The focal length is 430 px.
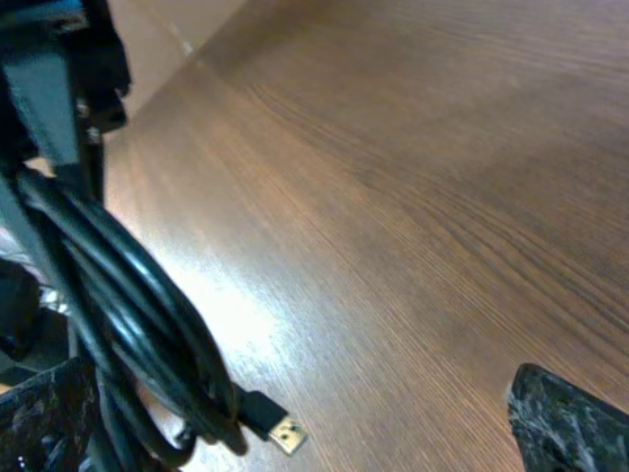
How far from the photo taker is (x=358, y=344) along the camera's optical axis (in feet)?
1.047

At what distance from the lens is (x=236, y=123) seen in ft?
2.028

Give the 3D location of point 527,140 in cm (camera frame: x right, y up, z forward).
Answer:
(16.5, 7.4, 33.3)

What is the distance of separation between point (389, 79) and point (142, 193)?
0.422 meters

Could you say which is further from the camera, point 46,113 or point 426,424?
point 426,424

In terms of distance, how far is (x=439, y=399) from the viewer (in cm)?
26.8

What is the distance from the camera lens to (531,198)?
306mm

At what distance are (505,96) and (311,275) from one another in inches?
9.04

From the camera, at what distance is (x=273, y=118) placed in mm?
567

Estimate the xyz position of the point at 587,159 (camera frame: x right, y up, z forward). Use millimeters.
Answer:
(190, 53, 298)

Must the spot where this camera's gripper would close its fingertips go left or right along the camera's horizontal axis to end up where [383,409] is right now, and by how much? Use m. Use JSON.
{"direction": "right", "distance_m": 0.048}

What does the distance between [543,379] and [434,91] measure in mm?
387

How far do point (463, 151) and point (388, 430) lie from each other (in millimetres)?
229

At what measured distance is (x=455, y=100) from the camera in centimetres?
40.0

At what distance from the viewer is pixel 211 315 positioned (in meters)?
0.426

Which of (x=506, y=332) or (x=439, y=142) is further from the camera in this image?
(x=439, y=142)

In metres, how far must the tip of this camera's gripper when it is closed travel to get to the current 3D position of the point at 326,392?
0.232

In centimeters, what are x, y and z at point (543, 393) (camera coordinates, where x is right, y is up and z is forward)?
(4.4, -3.1, 8.3)

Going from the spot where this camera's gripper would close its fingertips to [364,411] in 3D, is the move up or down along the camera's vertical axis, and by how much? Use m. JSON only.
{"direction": "down", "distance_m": 0.085}

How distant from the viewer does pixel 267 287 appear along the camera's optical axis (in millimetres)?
402

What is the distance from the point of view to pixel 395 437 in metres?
0.271

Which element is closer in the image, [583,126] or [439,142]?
[583,126]

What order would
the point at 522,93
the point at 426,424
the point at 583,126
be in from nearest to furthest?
the point at 426,424
the point at 583,126
the point at 522,93

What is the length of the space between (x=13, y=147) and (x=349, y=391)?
0.248 m

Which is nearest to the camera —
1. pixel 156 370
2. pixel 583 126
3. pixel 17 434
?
pixel 17 434

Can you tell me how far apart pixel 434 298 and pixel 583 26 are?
27.0cm

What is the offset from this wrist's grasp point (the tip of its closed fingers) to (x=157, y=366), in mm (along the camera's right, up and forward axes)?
(-47, -7, 38)
